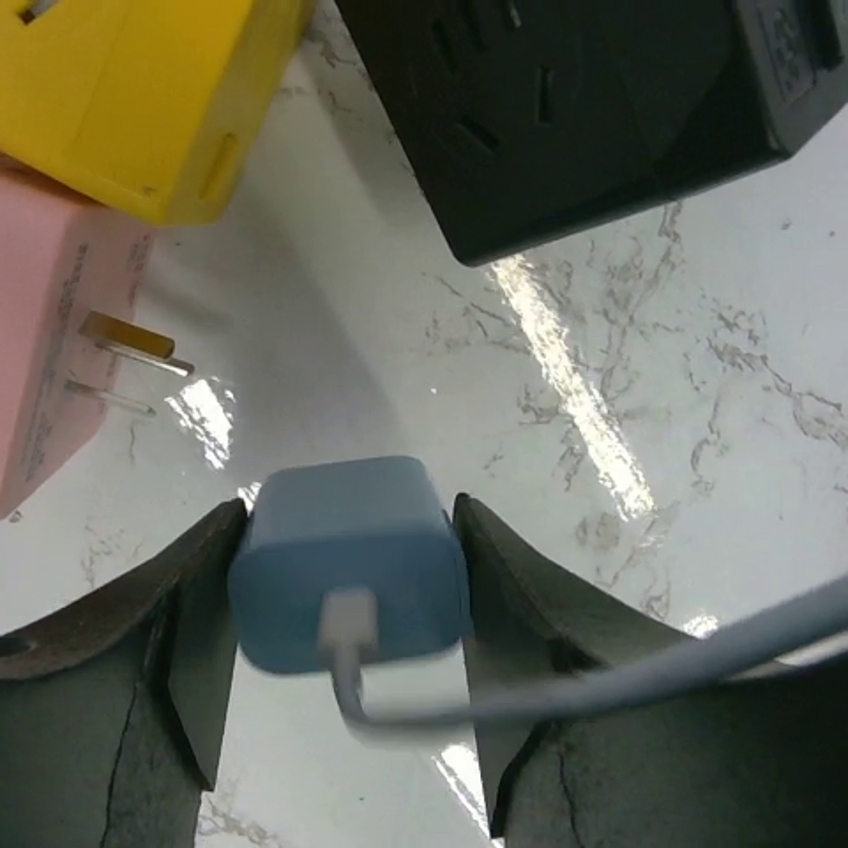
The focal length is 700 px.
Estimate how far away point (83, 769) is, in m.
0.060
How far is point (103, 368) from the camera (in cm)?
16.0
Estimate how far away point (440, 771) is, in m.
0.216
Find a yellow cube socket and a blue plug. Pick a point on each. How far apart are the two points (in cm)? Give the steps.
Yellow cube socket: at (136, 101), depth ≈ 10.3 cm
Blue plug: at (343, 525), depth ≈ 12.2 cm
Offset in the image plane ≈ 7.3 cm
Depth offset = 12.2 − 10.3 = 1.9 cm
Distance = √(offset in the image plane² + depth offset²) = √(7.3² + 1.9²) = 7.5 cm
